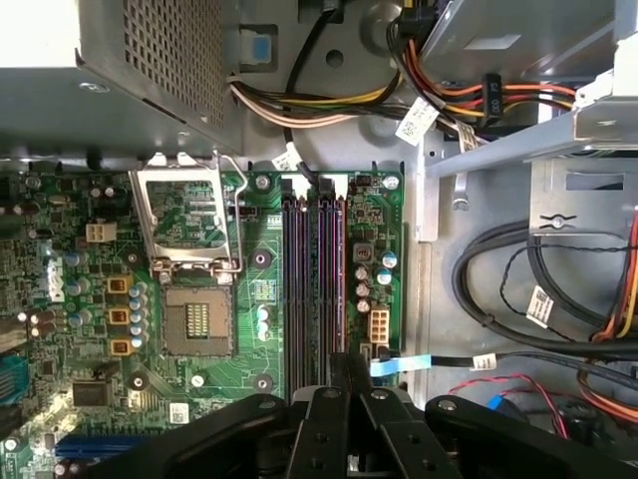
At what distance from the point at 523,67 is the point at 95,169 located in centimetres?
23.9

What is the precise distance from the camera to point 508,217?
0.769ft

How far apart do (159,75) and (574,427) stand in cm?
26.5

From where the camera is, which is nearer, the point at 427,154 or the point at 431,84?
the point at 431,84

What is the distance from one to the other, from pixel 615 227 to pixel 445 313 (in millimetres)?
101

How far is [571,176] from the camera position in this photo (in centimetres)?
17.7

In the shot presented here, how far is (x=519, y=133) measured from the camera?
112 mm

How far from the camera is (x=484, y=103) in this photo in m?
0.192

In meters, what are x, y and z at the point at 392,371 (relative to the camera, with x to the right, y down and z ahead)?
(0.039, 0.069, 0.212)

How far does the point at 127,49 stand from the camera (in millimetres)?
97

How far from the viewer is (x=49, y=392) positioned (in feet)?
0.781

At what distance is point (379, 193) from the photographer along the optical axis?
0.730 ft

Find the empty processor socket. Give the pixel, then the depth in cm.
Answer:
(197, 323), 23.1 cm

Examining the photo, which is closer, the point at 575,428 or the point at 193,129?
the point at 193,129

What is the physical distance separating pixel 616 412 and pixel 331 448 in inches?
7.64

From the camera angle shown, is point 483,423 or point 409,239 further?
point 409,239

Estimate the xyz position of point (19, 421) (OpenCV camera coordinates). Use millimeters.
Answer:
(-184, 109, 238)

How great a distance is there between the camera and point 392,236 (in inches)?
8.83
